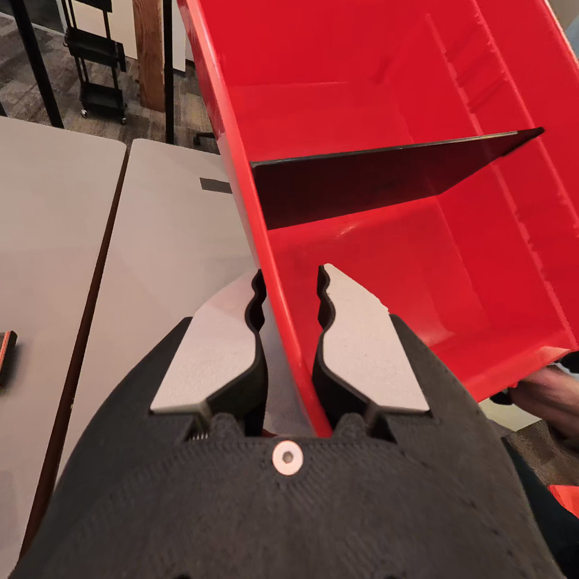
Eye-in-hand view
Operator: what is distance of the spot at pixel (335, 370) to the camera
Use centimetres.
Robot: Approximately 7.1 cm
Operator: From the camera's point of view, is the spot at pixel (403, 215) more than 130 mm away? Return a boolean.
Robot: True
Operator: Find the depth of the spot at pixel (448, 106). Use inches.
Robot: Approximately 7.9 in
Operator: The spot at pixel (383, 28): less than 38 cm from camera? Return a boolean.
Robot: True
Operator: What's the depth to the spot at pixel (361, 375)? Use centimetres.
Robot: Approximately 7.0 cm
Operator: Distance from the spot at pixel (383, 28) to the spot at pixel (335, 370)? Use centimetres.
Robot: Approximately 27.7 cm
